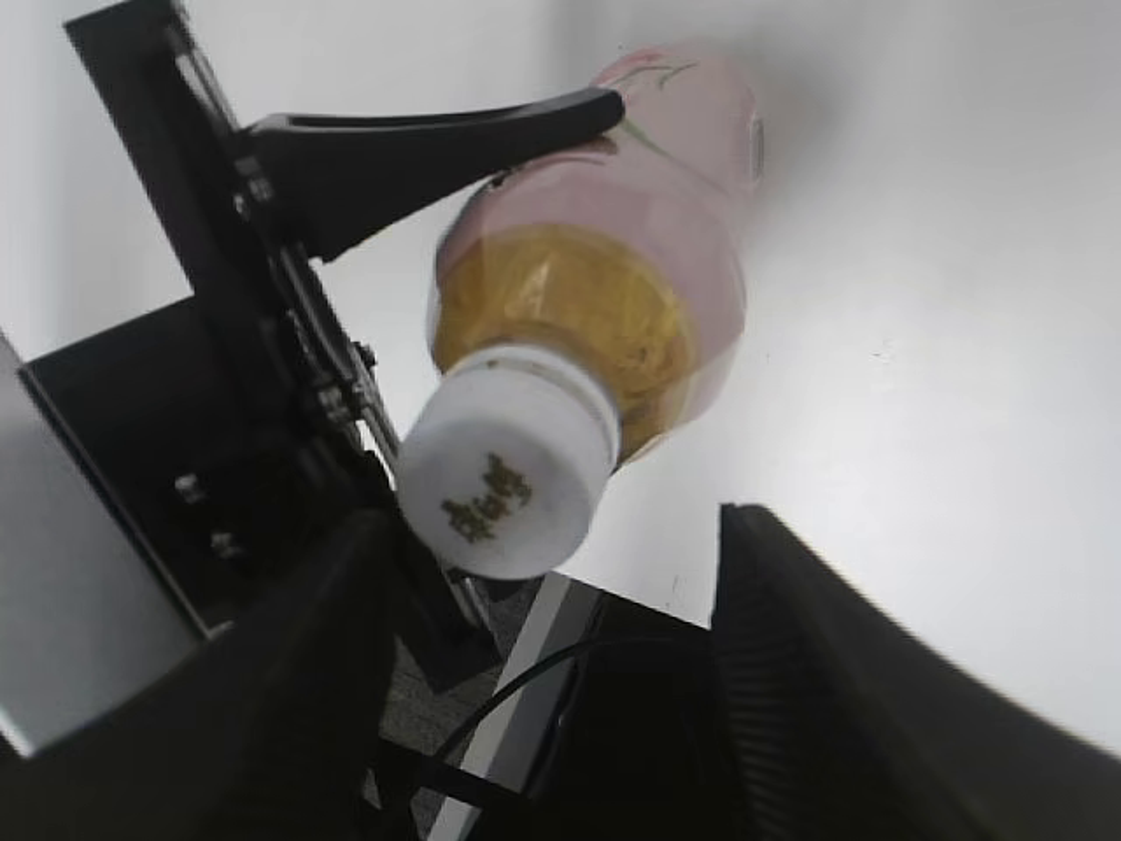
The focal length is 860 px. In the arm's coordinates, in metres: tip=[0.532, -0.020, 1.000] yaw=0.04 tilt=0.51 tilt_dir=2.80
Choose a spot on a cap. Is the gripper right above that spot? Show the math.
Cap: pixel (507, 484)
Spot straight below the gripper: (556, 568)
Gap right in the image ≈ -0.004 m
Gap up in the image ≈ 0.014 m
Image right, in the arm's axes = (cos(yaw), sin(yaw)) = (cos(0.04), sin(0.04)) = (0.999, 0.040)
Image up, in the arm's axes = (-sin(yaw), cos(yaw)) = (-0.040, 0.999)
Move = gap right × image right + gap up × image up = -0.004 × (0.999, 0.040) + 0.014 × (-0.040, 0.999) = (-0.005, 0.014) m
Goal = tip + move = (0.532, -0.020) + (-0.005, 0.014) = (0.527, -0.006) m
Length of the move = √((-0.005)² + 0.014²) = 0.015 m
Lined up (within 0.02 m)? 0.015 < 0.02, so yes
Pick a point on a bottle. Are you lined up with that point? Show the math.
Bottle: pixel (606, 263)
Spot straight below the gripper: (556, 568)
Gap right in the image ≈ -0.004 m
Gap up in the image ≈ 0.040 m
Image right, in the arm's axes = (cos(yaw), sin(yaw)) = (cos(0.04), sin(0.04)) = (0.999, 0.040)
Image up, in the arm's axes = (-sin(yaw), cos(yaw)) = (-0.040, 0.999)
Move = gap right × image right + gap up × image up = -0.004 × (0.999, 0.040) + 0.040 × (-0.040, 0.999) = (-0.006, 0.040) m
Goal = tip + move = (0.532, -0.020) + (-0.006, 0.040) = (0.526, 0.020) m
Length of the move = √((-0.006)² + 0.040²) = 0.040 m
Lined up (within 0.02 m)? 0.040 ≥ 0.02, so no
